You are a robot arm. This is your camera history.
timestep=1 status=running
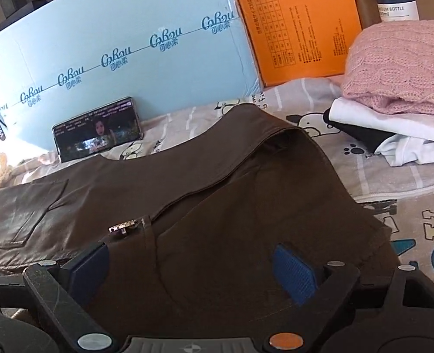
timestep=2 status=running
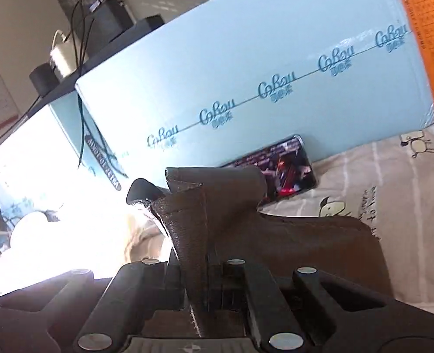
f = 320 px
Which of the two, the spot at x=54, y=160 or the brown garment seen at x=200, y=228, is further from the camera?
spot at x=54, y=160

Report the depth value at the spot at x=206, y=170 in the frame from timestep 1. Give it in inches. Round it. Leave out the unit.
12

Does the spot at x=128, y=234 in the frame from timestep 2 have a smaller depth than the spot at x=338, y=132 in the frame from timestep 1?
no

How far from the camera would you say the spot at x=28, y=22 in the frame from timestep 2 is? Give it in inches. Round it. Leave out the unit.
97

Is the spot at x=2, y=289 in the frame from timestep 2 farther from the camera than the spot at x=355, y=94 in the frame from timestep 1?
yes

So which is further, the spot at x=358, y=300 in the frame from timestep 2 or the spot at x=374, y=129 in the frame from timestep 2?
spot at x=374, y=129 in the frame from timestep 2

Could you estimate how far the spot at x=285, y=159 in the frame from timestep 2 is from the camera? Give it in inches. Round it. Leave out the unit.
17

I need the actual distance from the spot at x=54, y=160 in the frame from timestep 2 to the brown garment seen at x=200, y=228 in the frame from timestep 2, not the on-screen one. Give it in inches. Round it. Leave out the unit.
20

